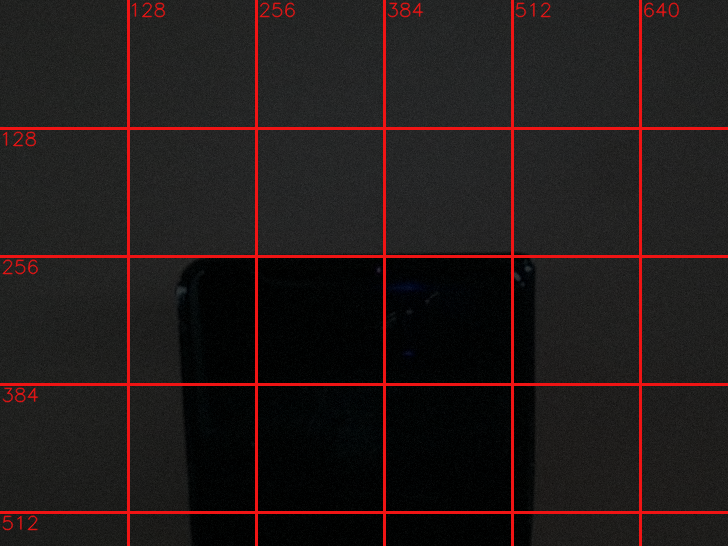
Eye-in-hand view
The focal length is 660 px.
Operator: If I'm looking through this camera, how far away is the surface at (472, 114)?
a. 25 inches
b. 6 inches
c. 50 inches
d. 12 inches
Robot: d.
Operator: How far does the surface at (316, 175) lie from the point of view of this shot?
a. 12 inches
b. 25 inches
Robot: a.
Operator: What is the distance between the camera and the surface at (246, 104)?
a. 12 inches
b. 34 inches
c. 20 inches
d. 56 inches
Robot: a.
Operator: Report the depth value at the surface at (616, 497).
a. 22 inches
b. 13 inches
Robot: b.
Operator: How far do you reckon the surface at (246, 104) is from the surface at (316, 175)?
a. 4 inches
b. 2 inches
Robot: b.
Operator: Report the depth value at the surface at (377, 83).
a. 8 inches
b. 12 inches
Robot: b.
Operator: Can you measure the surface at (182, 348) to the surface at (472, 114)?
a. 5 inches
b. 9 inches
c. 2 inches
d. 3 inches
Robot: b.
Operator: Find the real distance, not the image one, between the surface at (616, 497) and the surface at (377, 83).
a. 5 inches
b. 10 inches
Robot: b.
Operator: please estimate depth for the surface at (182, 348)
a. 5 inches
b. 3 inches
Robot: a.
